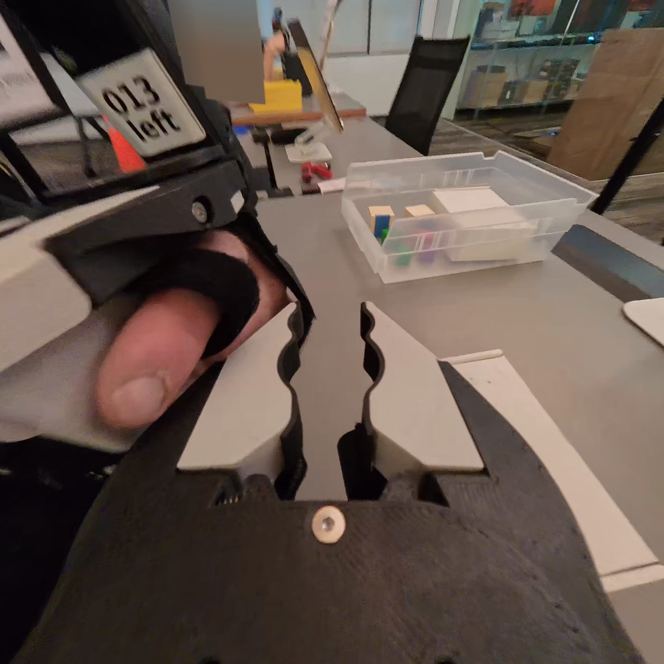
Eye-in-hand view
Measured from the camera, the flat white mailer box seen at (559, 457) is twenty-four centimetres away.
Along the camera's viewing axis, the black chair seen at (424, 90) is one hundred thirty-six centimetres out.
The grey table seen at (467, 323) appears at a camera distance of thirty-five centimetres.
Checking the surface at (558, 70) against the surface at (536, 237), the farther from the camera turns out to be the surface at (558, 70).
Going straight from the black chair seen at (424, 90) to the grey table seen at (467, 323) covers one hundred fifty-seven centimetres.
